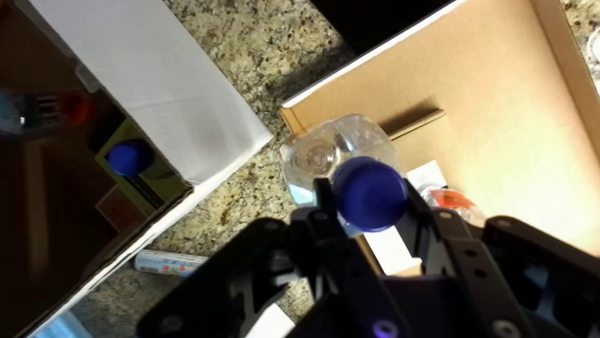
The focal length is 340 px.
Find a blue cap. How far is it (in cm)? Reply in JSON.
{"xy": [369, 186], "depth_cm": 14.4}
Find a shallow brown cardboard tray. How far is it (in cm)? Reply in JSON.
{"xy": [486, 64], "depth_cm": 42.2}
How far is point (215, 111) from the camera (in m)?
0.373
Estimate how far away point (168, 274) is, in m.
0.554
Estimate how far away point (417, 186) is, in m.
0.461
